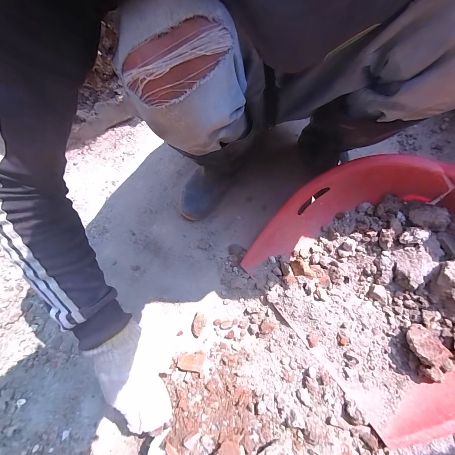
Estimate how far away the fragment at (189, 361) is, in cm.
43.4
